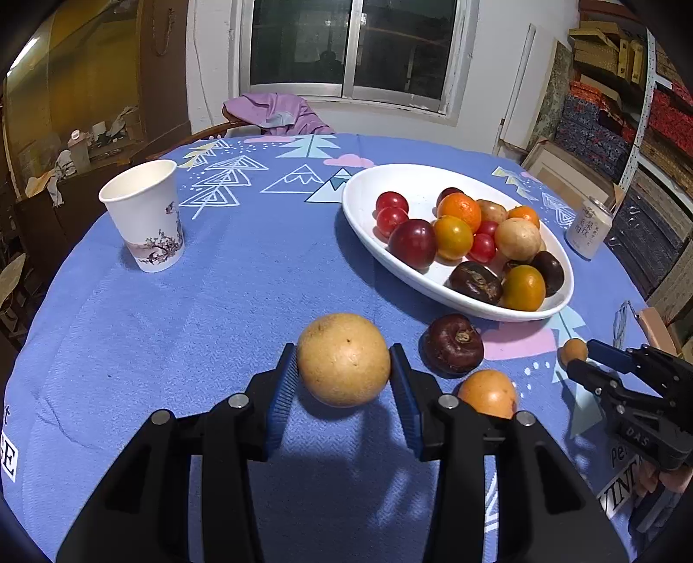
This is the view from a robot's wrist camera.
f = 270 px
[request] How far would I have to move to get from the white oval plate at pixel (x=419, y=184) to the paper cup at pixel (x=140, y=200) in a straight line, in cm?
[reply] about 31.0 centimetres
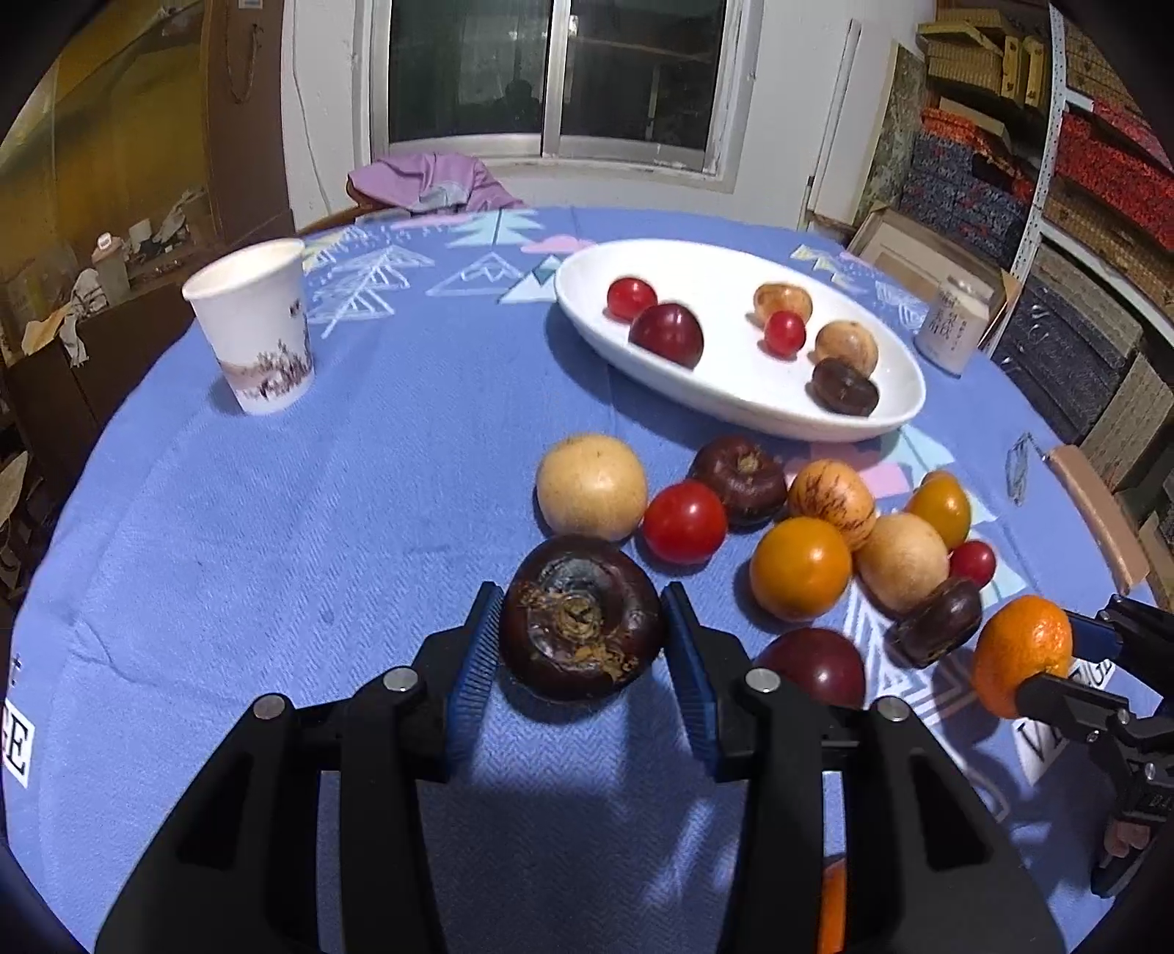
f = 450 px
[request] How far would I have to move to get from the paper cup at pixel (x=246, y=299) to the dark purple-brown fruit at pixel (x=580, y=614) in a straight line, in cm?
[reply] about 20.6 centimetres
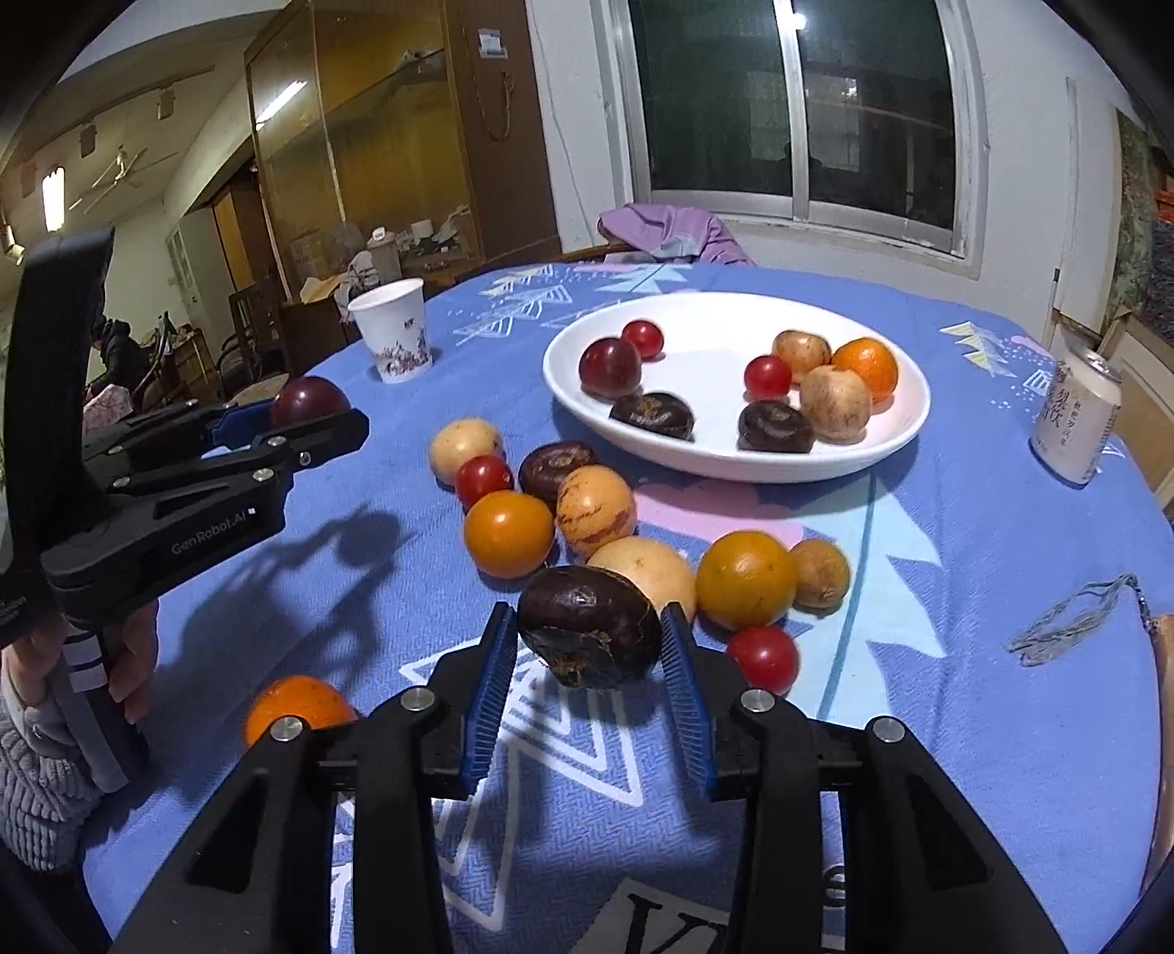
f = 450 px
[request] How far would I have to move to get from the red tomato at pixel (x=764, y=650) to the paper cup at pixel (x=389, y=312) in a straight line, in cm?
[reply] about 36.8 centimetres
